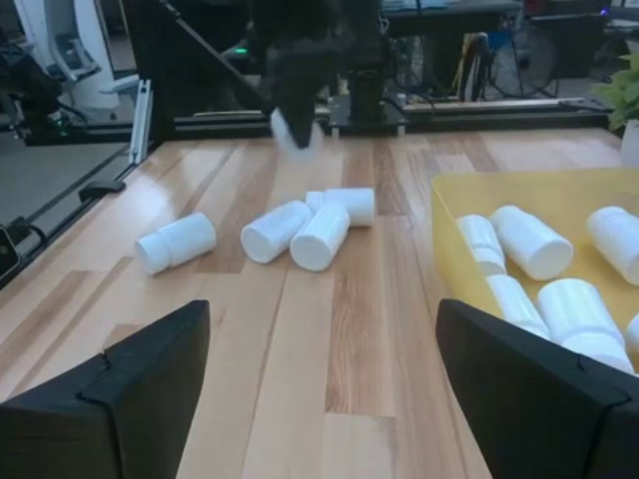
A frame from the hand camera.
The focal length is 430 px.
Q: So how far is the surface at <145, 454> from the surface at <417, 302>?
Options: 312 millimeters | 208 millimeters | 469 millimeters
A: 312 millimeters
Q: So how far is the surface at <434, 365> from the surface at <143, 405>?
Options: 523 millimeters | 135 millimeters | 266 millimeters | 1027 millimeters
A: 266 millimeters
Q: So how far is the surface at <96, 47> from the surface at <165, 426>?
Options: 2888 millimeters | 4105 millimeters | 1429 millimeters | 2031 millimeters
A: 4105 millimeters
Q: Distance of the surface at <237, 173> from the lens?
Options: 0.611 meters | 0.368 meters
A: 0.611 meters
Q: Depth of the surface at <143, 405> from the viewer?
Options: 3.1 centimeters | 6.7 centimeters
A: 6.7 centimeters
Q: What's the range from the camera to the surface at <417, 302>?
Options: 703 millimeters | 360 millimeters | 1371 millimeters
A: 360 millimeters
